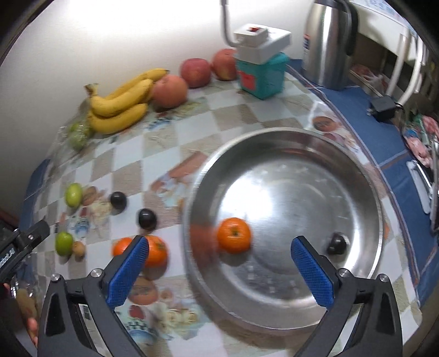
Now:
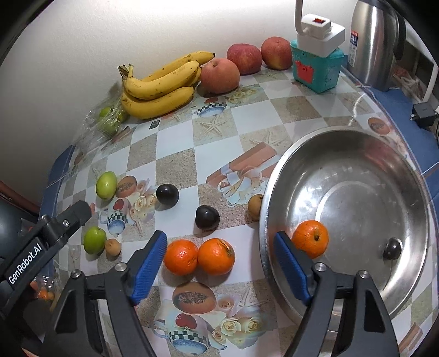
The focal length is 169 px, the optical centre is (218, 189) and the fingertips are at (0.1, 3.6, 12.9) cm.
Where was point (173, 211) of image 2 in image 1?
[124, 215]
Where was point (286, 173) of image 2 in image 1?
[211, 177]
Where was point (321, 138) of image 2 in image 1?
[250, 141]
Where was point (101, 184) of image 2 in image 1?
[69, 194]
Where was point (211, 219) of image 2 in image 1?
[148, 219]
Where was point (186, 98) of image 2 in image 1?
[140, 114]
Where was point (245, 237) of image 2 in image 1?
[179, 235]
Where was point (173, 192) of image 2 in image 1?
[122, 198]
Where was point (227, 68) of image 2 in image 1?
[174, 84]
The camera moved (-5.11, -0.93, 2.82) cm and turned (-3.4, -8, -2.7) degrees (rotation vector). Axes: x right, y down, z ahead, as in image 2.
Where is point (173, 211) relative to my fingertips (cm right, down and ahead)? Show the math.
Match in image 1: (124, 215)
Lens distortion: too large to triangulate
Depth by eye: about 21.0 cm
Right of the camera: about -5.8 cm
Down from the camera: about 2.9 cm
Offset = (right, down, depth) - fingertips = (-5.8, 2.9, 21.0) - (0.1, 3.6, 12.9) = (-5.9, -0.7, 8.1) cm
If I closed now, would that point be between the fingertips? no
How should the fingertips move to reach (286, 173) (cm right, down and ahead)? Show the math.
Match in image 1: (211, 177)
Lens distortion: too large to triangulate
Depth by eye: about 16.3 cm
Right of the camera: about 7.0 cm
Down from the camera: about -1.6 cm
Offset = (right, down, depth) - fingertips = (7.0, -1.6, 16.3) - (0.1, 3.6, 12.9) = (6.9, -5.2, 3.4) cm
If I closed now, would that point be between the fingertips? no
